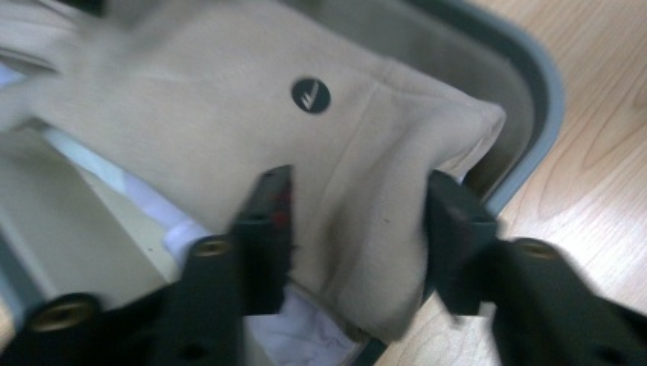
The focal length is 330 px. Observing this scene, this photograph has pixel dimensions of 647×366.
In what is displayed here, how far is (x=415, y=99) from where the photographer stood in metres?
0.105

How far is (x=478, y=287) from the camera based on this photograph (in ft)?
0.247

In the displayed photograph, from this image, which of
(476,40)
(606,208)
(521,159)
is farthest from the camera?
(606,208)

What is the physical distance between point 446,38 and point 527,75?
0.036 m

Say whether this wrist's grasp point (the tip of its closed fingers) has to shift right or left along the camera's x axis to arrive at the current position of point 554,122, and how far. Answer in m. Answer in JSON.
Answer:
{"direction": "right", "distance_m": 0.064}

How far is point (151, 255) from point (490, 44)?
0.212m

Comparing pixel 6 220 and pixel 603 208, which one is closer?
pixel 6 220

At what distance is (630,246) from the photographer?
16.7 centimetres

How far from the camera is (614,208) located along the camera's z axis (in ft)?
0.571

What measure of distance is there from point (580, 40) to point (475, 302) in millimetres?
215

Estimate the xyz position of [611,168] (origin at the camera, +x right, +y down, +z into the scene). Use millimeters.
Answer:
(158, -8, 180)

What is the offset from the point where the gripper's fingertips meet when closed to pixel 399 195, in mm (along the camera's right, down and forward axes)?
(11, -4, -22)

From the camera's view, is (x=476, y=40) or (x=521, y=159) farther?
(x=476, y=40)

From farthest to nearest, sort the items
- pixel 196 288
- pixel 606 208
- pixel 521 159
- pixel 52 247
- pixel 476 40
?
1. pixel 606 208
2. pixel 52 247
3. pixel 476 40
4. pixel 521 159
5. pixel 196 288

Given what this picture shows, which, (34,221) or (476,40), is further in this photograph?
(34,221)

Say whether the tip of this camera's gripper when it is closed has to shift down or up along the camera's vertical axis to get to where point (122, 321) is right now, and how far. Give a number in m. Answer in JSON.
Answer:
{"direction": "down", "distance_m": 0.018}

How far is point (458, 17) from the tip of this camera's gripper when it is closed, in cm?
8.4

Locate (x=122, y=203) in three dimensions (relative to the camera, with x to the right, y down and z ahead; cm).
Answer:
(-13.4, 1.4, 22.0)

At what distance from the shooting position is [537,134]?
0.350 ft

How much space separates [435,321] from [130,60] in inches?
6.89

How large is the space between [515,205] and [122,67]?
19.3 centimetres

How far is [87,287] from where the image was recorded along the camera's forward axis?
0.472 feet

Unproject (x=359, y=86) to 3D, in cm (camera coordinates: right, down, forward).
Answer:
(1.2, -3.2, 10.9)

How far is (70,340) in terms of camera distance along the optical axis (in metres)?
0.049

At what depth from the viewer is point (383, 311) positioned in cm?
9.0

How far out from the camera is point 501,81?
0.129m

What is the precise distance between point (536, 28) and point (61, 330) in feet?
0.891
